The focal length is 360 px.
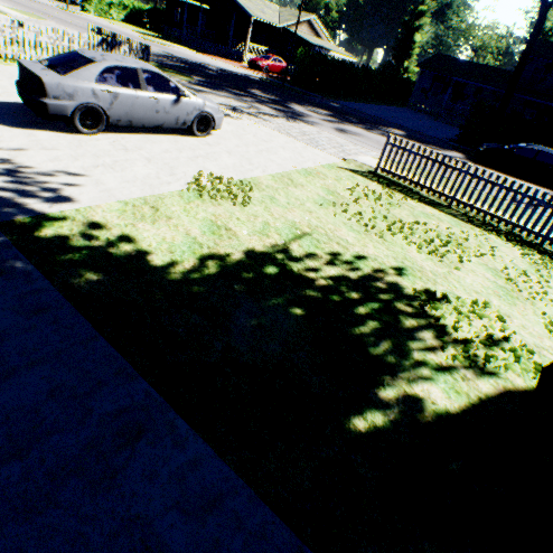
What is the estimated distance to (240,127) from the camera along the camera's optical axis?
40.5 feet

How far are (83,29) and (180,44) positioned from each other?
1521cm

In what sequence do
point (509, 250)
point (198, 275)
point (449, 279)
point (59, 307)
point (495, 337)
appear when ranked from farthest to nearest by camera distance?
point (509, 250), point (449, 279), point (495, 337), point (198, 275), point (59, 307)

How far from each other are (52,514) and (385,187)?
32.9 ft

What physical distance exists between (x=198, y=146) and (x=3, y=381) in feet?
25.2

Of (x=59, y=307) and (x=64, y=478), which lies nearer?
(x=64, y=478)

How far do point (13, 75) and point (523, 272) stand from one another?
49.2 feet

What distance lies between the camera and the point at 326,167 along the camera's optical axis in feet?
35.1

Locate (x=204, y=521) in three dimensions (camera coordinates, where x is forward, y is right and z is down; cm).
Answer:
(260, -48, 164)

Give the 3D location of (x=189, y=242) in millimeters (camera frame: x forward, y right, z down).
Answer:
(5387, -1299, -538)

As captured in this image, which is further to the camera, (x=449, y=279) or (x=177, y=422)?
(x=449, y=279)

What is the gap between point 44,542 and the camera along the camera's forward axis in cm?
232

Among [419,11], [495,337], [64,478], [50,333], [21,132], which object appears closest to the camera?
[64,478]

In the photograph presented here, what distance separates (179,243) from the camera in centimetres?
529

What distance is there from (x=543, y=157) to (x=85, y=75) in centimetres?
2033

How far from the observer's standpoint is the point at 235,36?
41361 mm

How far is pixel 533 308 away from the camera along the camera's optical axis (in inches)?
249

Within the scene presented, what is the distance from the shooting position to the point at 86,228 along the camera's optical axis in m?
5.03

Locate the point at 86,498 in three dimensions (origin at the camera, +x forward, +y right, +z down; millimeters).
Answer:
(2538, -1251, 1451)

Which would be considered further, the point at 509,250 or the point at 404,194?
the point at 404,194

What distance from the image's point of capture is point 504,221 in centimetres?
973

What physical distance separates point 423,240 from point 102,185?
641cm

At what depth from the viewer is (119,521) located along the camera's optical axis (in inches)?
97.8
